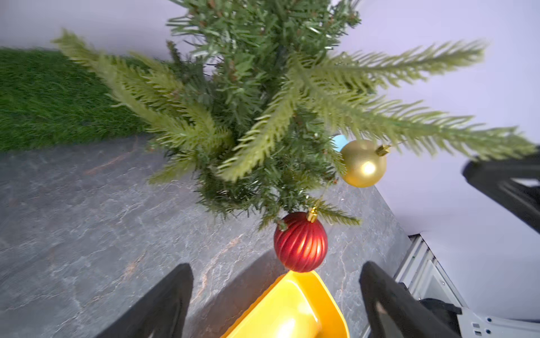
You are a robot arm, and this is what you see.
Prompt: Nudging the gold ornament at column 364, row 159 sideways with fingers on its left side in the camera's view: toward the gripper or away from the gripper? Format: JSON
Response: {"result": "away from the gripper"}

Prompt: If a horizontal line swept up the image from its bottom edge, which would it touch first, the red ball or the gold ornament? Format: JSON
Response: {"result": "the red ball"}

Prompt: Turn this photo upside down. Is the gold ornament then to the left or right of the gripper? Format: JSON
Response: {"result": "left"}

